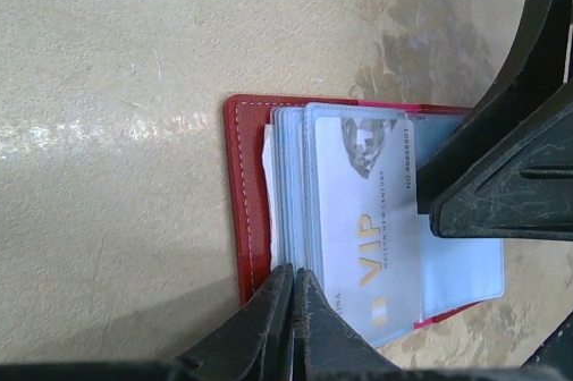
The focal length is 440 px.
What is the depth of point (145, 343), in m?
0.125
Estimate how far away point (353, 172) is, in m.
0.161
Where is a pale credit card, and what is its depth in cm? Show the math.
Location: (364, 155)
Endpoints: (363, 118), (375, 343)
Size in the image = sqrt((375 - 363)**2 + (343 - 118)**2) = 225 px
Real size ~ 8.6 cm
Depth = focal length * real size / size in the image = 440 * 8.6 / 225 = 16.8 cm
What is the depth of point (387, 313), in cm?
17.5
